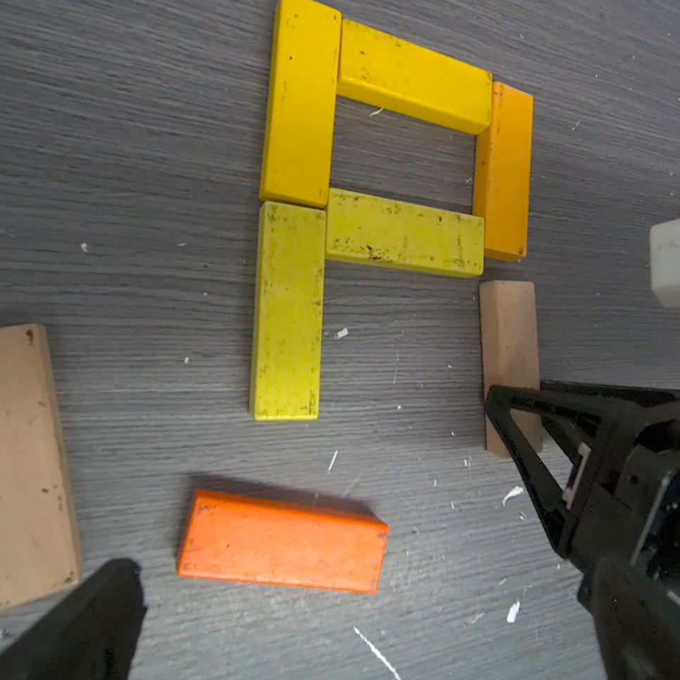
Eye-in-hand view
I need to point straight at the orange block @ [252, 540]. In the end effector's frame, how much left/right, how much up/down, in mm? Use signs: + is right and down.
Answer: (-42, 73)
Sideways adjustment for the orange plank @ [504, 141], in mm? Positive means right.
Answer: 84
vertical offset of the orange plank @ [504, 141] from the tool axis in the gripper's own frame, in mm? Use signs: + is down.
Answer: -54
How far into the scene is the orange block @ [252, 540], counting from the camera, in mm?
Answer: 192
